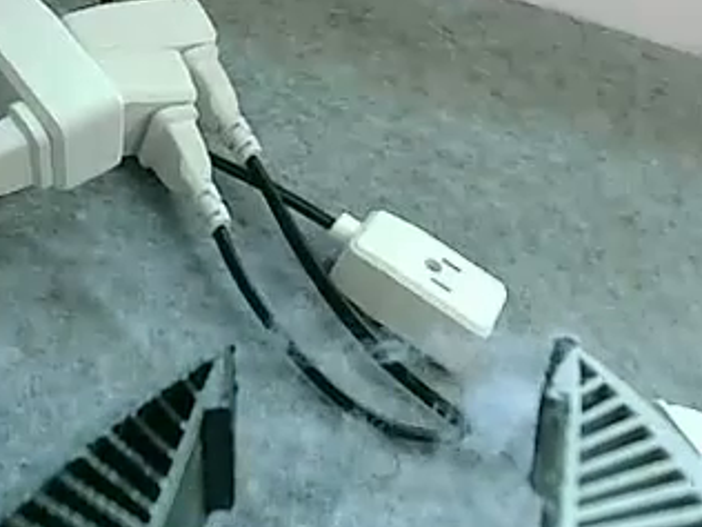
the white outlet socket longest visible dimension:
55 millimeters.
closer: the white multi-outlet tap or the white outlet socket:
The white multi-outlet tap.
